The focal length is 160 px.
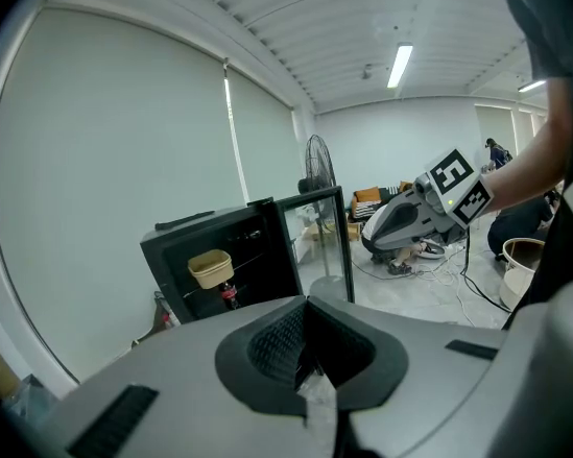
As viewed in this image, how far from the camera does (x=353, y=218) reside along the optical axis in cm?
312.5

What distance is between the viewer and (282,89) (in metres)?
2.139

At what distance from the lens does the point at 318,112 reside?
3.291m

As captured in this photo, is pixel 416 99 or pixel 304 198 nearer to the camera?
pixel 304 198

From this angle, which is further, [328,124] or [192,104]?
[328,124]

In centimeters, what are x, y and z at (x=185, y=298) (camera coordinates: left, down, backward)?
(28.1, 19.5, -38.8)

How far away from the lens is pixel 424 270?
1.299 meters

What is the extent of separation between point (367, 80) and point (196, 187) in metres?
3.614

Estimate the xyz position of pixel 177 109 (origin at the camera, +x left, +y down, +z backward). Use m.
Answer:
(0.892, -0.925, -0.932)

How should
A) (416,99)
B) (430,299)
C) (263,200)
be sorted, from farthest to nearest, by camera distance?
1. (416,99)
2. (430,299)
3. (263,200)

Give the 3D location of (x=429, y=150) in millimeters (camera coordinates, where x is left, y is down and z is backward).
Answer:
(-3140, -1707, -2412)

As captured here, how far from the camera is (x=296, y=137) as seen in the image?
2.888 m

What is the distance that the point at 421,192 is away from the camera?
0.194 meters

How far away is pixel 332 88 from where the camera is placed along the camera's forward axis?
2.496 m

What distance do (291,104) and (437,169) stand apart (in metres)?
3.411

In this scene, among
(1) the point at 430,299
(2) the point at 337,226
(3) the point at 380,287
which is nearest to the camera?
(2) the point at 337,226

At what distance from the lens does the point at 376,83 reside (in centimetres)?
216.9

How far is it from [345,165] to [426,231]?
3.843m

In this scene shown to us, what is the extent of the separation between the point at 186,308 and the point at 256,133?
6.635ft

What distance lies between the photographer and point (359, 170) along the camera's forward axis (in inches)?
131.98

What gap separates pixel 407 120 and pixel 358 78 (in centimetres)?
148.0

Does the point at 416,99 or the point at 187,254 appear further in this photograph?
the point at 416,99

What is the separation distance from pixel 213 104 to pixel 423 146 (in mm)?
3999
